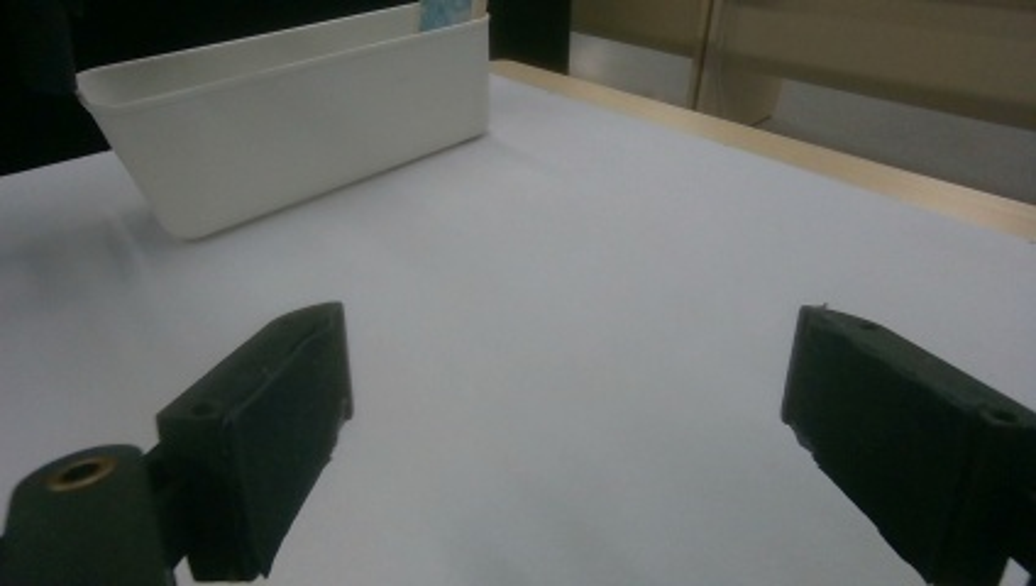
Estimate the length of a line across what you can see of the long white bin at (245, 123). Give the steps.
Real size ≈ 25.7 cm
Edges: (119, 158), (486, 84)
Size in the image = √((486 - 119)² + (158 - 84)²) = 374 px
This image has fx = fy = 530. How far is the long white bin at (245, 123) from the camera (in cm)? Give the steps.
Depth = focal length · real size / size in the image = 530 · 25.7 / 374 = 36.4 cm
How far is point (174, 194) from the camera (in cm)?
33.1
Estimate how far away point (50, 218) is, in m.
0.39
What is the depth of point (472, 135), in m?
0.45
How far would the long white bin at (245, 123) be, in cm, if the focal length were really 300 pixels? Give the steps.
Depth = focal length · real size / size in the image = 300 · 25.7 / 374 = 20.6 cm
